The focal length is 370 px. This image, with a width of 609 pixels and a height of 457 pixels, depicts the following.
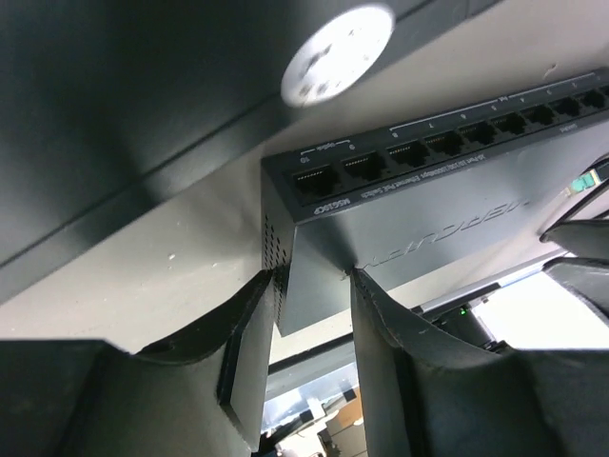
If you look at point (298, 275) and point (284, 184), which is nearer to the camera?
point (284, 184)

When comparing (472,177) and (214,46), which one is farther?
(472,177)

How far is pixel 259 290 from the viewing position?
11.4cm

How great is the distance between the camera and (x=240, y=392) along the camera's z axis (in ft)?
0.258

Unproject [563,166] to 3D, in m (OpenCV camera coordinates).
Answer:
(0.109, -0.027, 0.158)

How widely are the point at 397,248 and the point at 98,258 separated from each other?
10.6 centimetres

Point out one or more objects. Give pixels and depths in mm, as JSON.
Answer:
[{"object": "dark box", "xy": [143, 114], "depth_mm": 53}]

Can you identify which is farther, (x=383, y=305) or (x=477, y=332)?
(x=477, y=332)

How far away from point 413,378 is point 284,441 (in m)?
1.090

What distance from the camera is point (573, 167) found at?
6.47 inches

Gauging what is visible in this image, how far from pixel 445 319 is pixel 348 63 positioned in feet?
1.715

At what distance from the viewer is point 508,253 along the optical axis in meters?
0.426

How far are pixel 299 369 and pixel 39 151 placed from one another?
0.406 m

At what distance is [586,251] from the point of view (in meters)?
0.210

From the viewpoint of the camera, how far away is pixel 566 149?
144mm

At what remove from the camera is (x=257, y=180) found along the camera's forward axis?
0.118 m

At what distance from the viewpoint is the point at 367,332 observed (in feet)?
0.313

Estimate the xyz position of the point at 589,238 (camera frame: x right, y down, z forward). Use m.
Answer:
(0.156, 0.005, 0.204)
